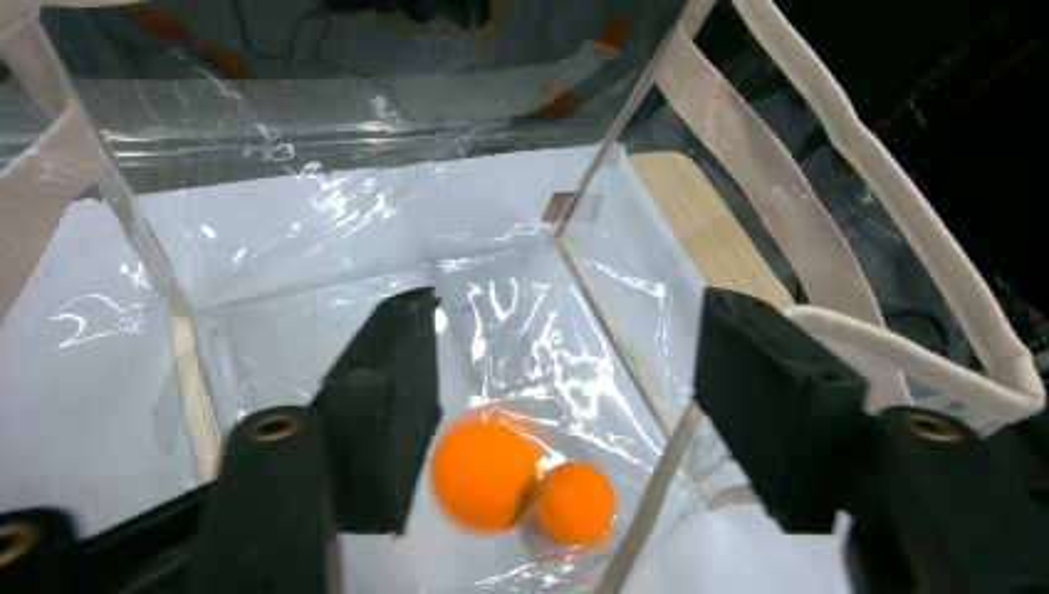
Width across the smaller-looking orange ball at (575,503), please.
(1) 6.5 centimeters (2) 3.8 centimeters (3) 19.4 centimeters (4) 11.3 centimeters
2

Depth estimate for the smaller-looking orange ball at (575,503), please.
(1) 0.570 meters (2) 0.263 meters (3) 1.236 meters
2

